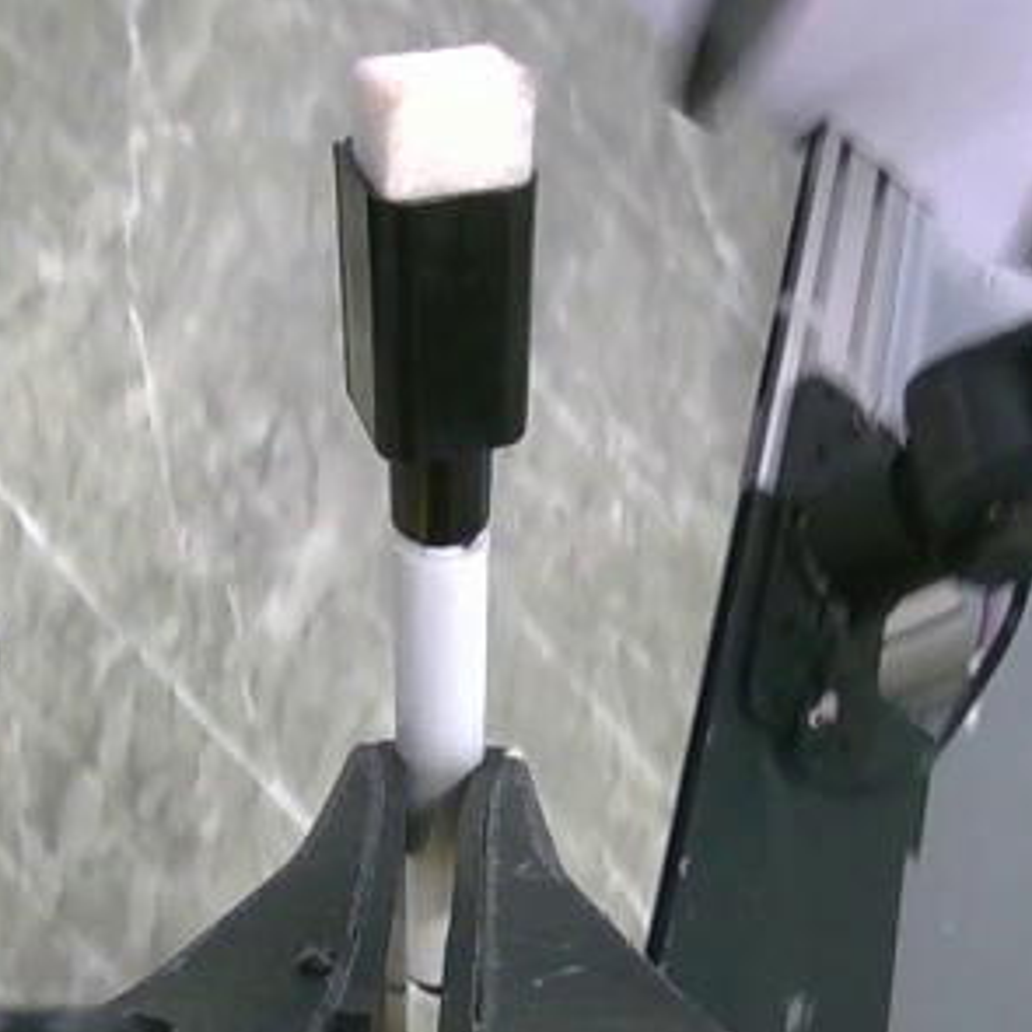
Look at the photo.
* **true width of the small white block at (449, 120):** 1.2 centimetres
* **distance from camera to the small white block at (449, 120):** 9.3 centimetres
